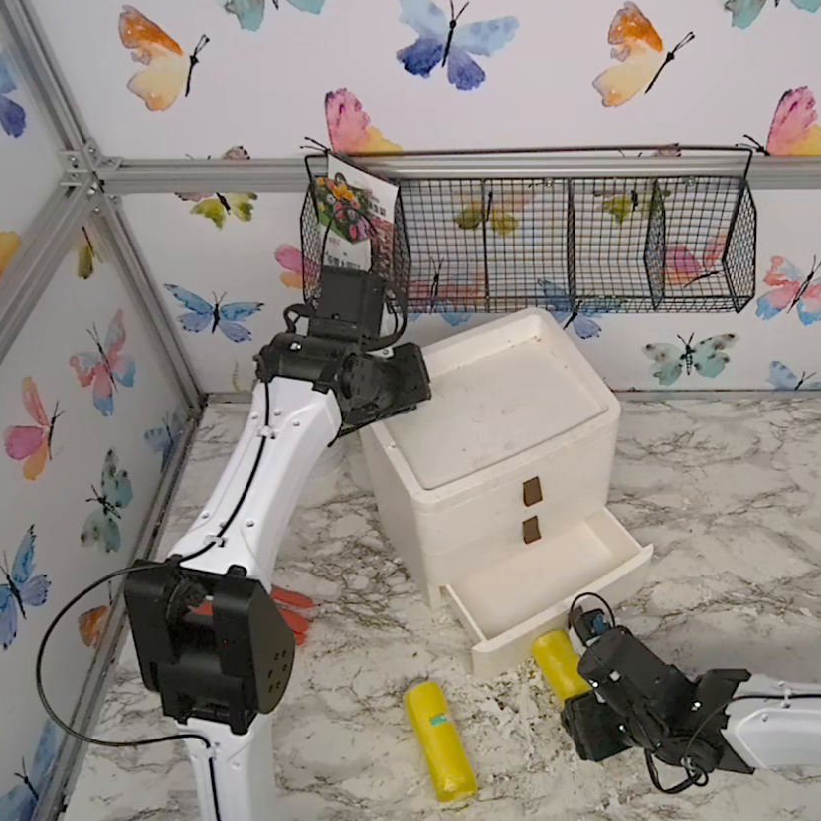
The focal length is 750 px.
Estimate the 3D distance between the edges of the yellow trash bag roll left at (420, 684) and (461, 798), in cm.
13.7
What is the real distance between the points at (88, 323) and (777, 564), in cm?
99.0
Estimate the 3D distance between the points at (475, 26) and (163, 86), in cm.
37.6
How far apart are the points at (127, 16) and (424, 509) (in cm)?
63.8
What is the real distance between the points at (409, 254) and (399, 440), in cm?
31.8
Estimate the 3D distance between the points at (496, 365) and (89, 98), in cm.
58.3
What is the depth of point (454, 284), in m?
1.129
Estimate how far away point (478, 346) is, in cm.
92.7
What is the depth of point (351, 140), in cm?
94.4
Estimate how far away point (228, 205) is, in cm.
101.1
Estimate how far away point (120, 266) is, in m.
1.032
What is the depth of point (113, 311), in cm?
106.1
